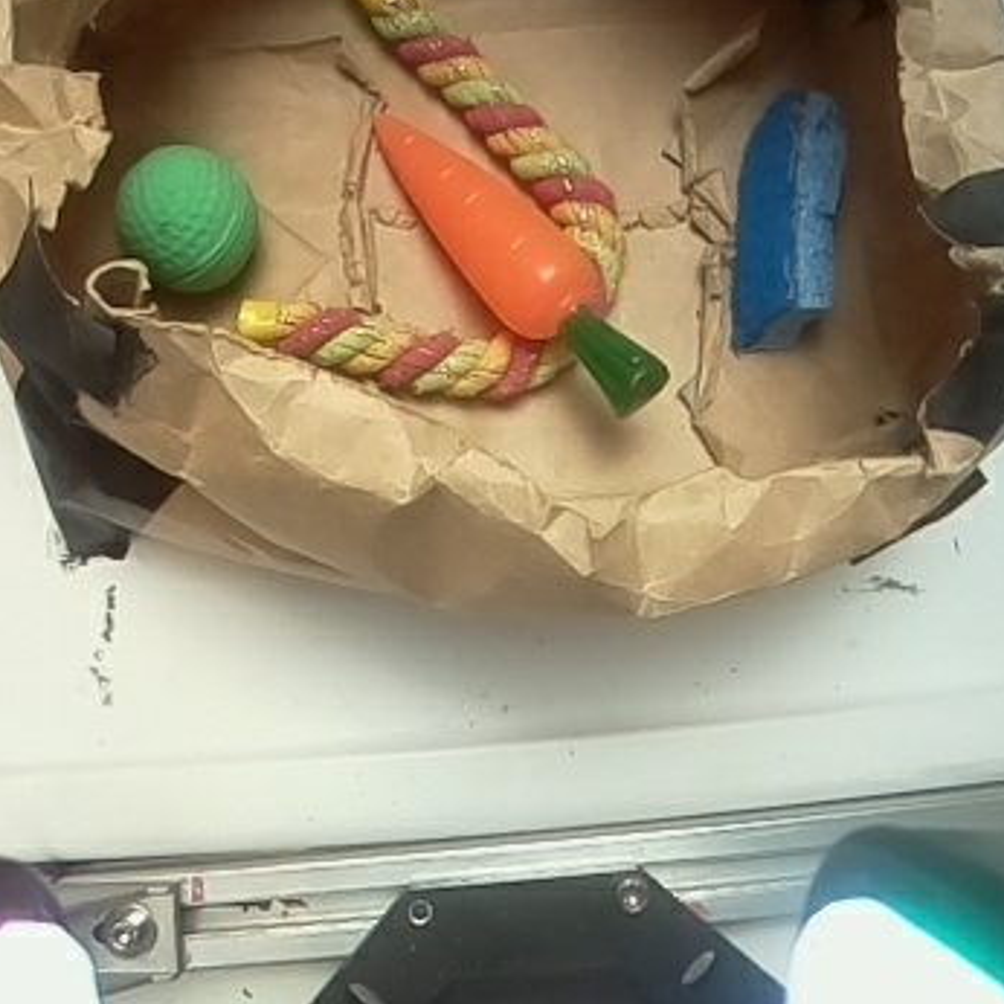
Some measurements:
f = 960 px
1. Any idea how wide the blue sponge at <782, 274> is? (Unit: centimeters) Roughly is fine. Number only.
3
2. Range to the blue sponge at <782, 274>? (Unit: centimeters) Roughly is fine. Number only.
27
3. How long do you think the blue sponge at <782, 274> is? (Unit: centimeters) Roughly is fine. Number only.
8
